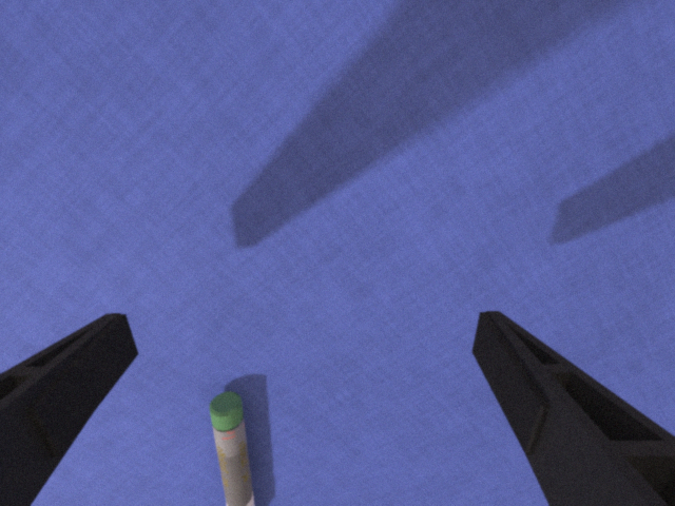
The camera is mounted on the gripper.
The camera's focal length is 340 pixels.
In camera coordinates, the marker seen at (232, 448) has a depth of 5.4 inches.
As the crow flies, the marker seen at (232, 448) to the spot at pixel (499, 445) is 4.7 inches.
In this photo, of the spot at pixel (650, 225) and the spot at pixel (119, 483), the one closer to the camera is the spot at pixel (650, 225).
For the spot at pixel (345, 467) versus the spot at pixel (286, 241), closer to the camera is the spot at pixel (286, 241).
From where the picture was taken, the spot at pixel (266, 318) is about 5.0 inches away.
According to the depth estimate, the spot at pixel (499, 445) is 6.1 inches from the camera.
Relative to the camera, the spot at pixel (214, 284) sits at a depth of 4.7 inches.
